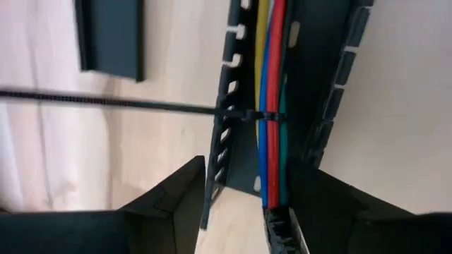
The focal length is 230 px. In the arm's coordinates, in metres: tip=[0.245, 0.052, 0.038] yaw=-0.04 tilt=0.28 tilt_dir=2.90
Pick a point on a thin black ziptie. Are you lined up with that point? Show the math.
Thin black ziptie: pixel (257, 115)
Spot straight below the gripper: (261, 140)
Offset right in the picture ≈ 0.004 m
Offset up in the picture ≈ 0.027 m
Picture right, in the arm's axes = (cos(yaw), sin(yaw)) = (cos(-0.04), sin(-0.04)) = (0.999, -0.040)
Picture up, in the arm's axes = (-sin(yaw), cos(yaw)) = (0.040, 0.999)
Move = offset right × picture right + offset up × picture up = 0.004 × (0.999, -0.040) + 0.027 × (0.040, 0.999) = (0.005, 0.027) m
Target = tip + move = (0.245, 0.052) + (0.005, 0.027) = (0.250, 0.079) m
Distance to move = √(0.005² + 0.027²) = 0.027 m
Lined up (within 0.02 m)? 0.027 ≥ 0.02, so no
